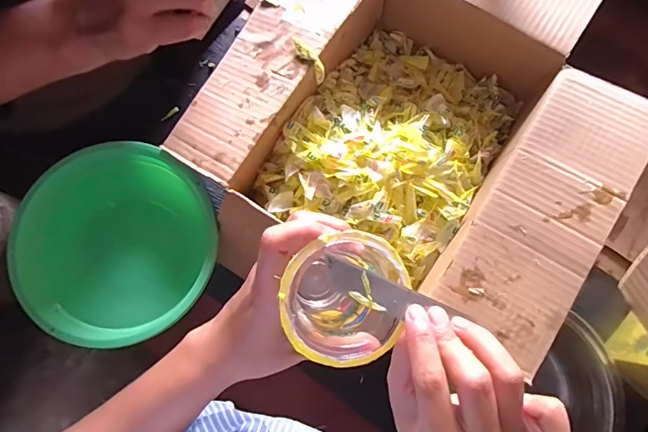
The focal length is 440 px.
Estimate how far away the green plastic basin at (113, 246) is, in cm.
52.5
